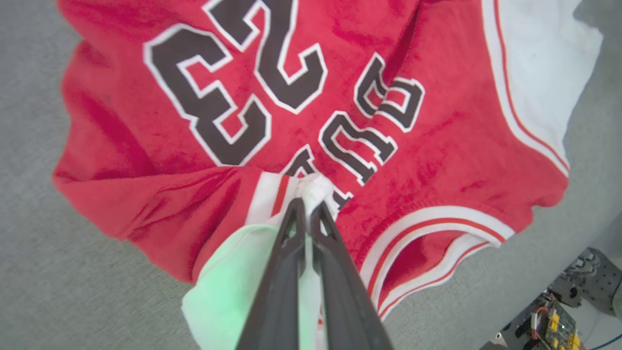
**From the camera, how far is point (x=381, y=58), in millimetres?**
about 166 millimetres

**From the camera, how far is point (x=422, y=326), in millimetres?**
about 202 millimetres

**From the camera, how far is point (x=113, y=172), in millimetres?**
about 130 millimetres

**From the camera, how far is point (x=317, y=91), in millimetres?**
about 157 millimetres

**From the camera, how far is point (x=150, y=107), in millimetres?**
about 137 millimetres

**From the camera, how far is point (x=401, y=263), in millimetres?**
about 170 millimetres

